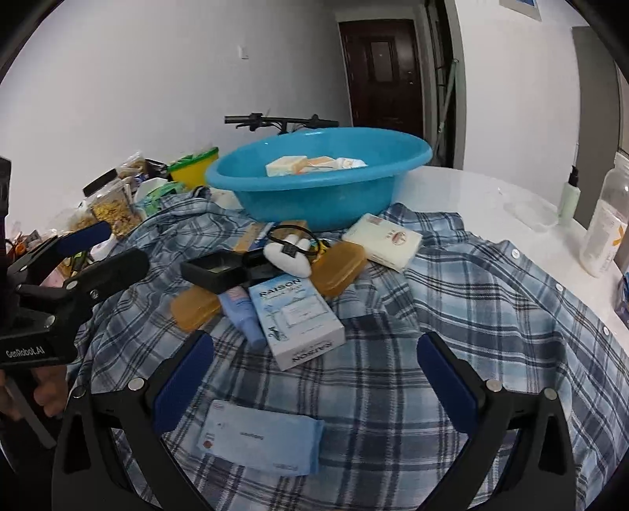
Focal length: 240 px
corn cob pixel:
Corn cob not visible
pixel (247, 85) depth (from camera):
43.7 in
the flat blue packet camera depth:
4.6 in
